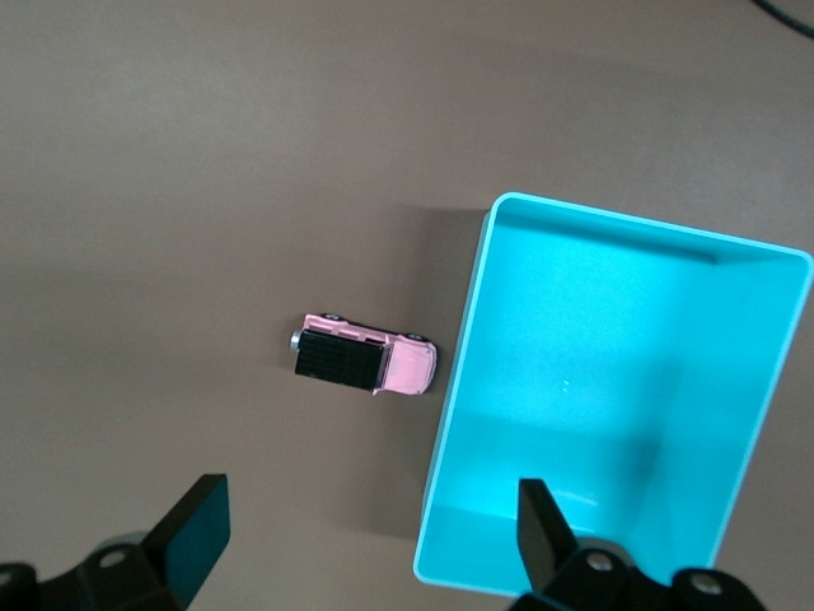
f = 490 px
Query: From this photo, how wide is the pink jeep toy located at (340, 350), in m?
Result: 0.049
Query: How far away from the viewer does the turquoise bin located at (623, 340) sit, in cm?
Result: 41.4
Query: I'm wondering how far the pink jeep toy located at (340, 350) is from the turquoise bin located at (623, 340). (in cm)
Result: 23.7
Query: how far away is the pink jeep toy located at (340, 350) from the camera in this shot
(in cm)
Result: 39.1
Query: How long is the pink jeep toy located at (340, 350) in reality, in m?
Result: 0.118
